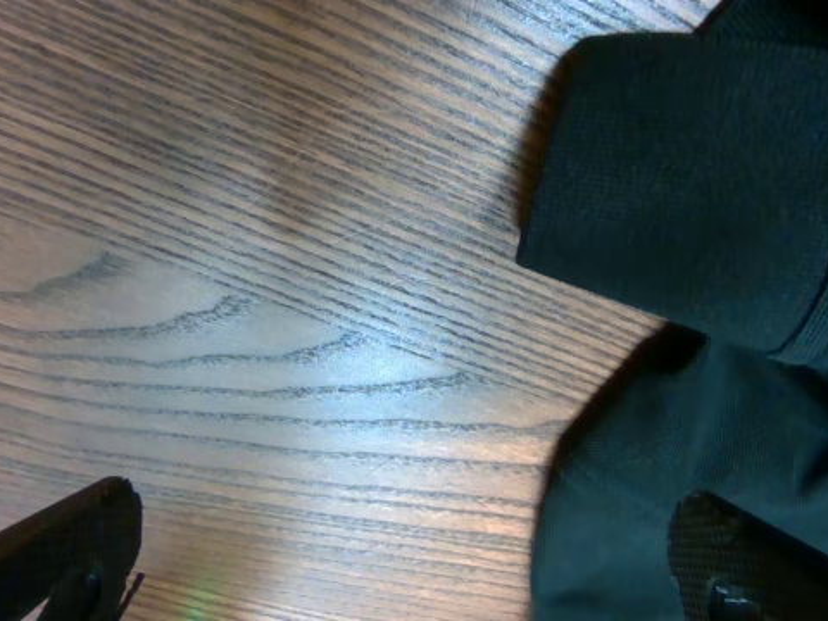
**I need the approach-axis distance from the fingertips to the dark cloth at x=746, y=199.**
4.0 centimeters.

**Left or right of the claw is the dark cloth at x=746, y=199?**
Right.

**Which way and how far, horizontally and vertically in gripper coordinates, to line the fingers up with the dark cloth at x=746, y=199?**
Right: 6.8 centimeters, then up: 4.3 centimeters.

